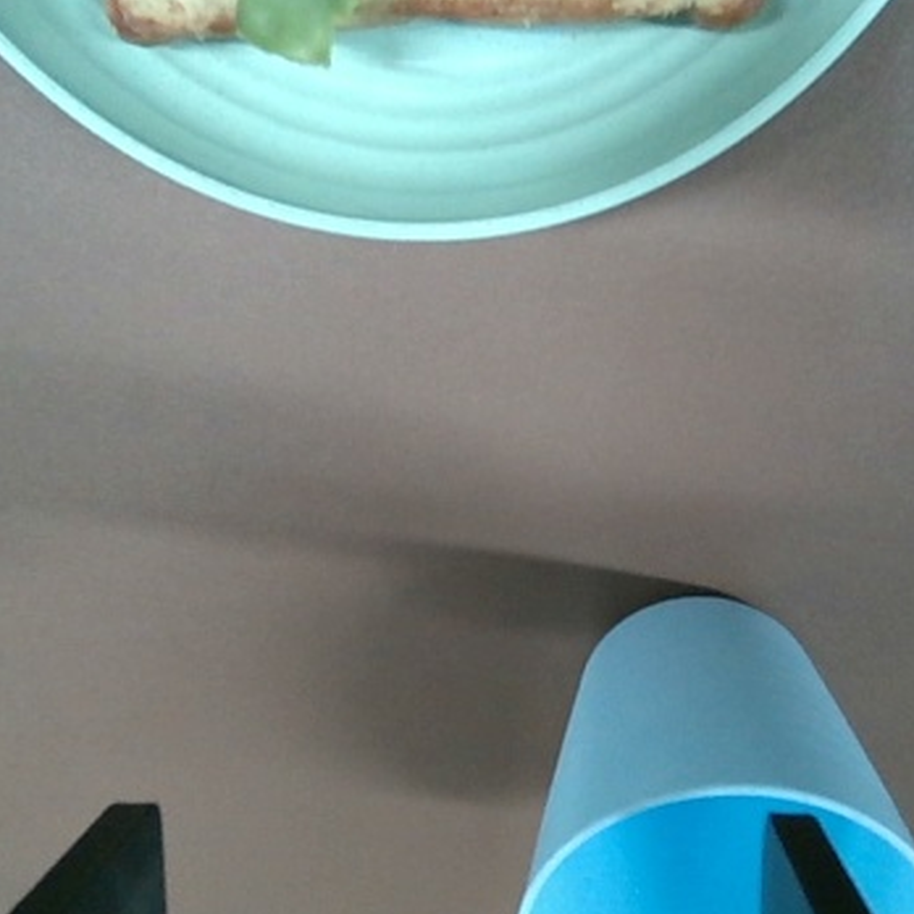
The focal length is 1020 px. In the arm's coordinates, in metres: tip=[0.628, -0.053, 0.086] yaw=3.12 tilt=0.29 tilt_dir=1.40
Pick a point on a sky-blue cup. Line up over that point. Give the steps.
Sky-blue cup: at (705, 731)
Going straight down, the gripper lands at: (500, 600)
Gap right in the image ~ 0.042 m
Gap up in the image ~ 0.008 m (measured parallel to the ground, though from here the point appears below the landing spot)
Image right, in the arm's axes = (cos(yaw), sin(yaw)) = (cos(3.12), sin(3.12)) = (-1.000, 0.022)
Image up, in the arm's axes = (-sin(yaw), cos(yaw)) = (-0.022, -1.000)
Move = gap right * image right + gap up * image up = 0.042 * (-1.000, 0.022) + 0.008 * (-0.022, -1.000) = (-0.042, -0.007) m
Target = tip + move = (0.628, -0.053) + (-0.042, -0.007) = (0.586, -0.060) m
Length of the move = sqrt((-0.042)**2 + (-0.007)**2) = 0.043 m
Lined up already (within 0.02 m)? 0.043 >= 0.02, so no
